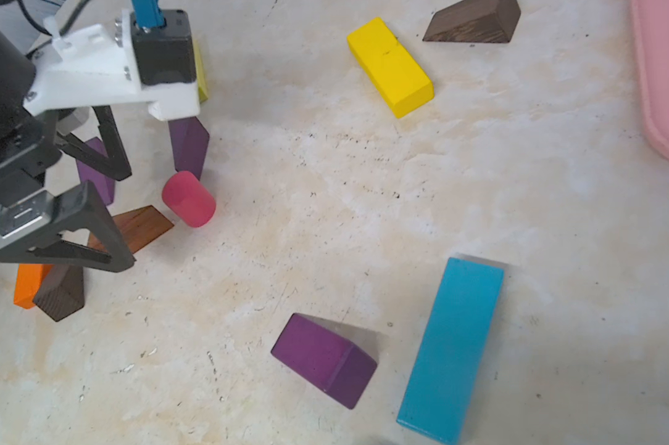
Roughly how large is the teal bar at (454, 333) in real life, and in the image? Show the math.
Actual size: about 8.8 cm
Endpoints: (426, 436), (474, 262)
Size in the image = sqrt((474 - 426)^2 + (436 - 262)^2) = 180 px
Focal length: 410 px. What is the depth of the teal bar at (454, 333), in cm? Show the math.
Distance from the camera = focal length * actual size / size in the image = 410 * 8.8 / 180 = 20.0 cm
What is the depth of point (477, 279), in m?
0.222
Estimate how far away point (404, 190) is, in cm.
27.4
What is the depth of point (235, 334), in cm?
27.8
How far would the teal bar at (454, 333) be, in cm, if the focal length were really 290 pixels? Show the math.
Distance from the camera = focal length * actual size / size in the image = 290 * 8.8 / 180 = 14.2 cm
